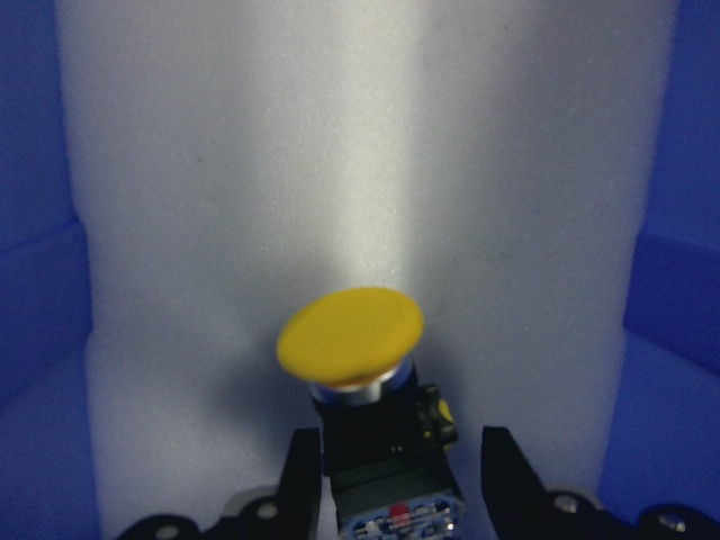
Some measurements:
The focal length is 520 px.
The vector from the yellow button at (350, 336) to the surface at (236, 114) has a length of 0.070 m.
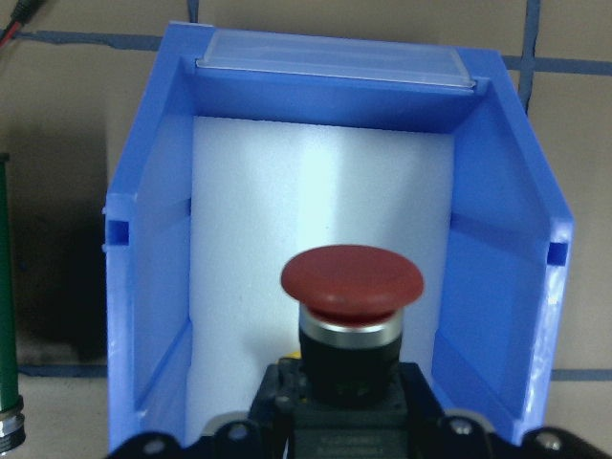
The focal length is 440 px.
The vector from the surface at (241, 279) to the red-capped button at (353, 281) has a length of 0.191 m.
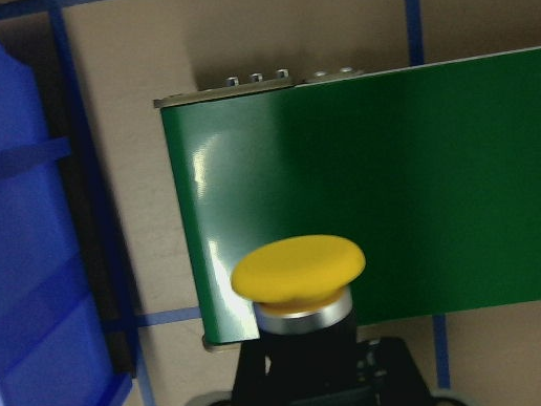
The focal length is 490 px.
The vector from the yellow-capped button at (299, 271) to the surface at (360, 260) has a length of 0.022 m.
